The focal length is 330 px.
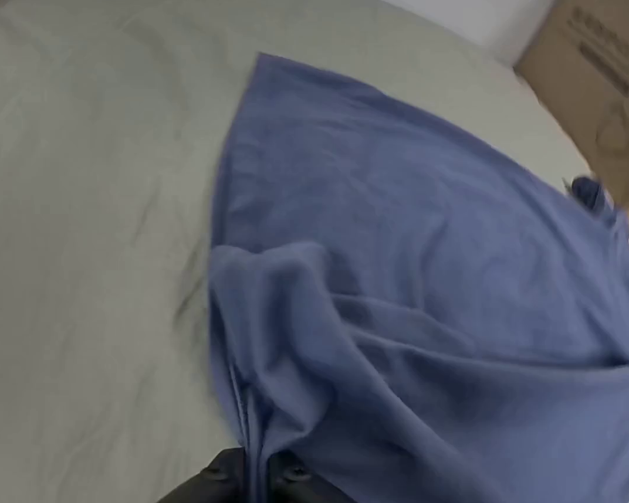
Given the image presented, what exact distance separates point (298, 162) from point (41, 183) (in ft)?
0.519

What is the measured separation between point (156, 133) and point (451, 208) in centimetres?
20.9

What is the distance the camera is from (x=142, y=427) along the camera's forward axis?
10.5 cm

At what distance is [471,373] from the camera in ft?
0.532

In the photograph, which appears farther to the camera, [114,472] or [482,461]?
[482,461]

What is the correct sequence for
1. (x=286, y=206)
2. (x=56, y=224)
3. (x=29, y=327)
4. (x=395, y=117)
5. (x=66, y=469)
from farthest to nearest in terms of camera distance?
(x=395, y=117)
(x=286, y=206)
(x=56, y=224)
(x=29, y=327)
(x=66, y=469)

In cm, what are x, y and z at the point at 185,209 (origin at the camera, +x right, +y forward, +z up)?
(-6.6, 16.5, 2.3)

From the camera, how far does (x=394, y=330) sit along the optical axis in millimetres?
165

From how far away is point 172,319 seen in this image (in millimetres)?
132

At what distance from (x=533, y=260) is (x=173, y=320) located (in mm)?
273

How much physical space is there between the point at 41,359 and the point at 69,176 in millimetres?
108

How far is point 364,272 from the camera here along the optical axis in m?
0.179

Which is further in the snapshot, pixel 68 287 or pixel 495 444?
pixel 495 444

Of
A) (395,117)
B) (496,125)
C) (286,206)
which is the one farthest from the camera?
(496,125)

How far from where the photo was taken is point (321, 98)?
0.867 feet

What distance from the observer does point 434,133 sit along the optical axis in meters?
0.291

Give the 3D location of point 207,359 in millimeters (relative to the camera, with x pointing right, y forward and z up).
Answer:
(-44, 128, -45)

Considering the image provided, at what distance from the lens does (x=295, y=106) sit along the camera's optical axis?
24.6 centimetres

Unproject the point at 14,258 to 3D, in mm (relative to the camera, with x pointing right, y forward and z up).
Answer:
(-147, 120, 4)

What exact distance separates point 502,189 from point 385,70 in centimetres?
19.3

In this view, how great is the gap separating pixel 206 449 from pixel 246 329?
52 millimetres

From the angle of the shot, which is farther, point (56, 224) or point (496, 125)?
point (496, 125)

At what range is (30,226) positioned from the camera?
132 mm
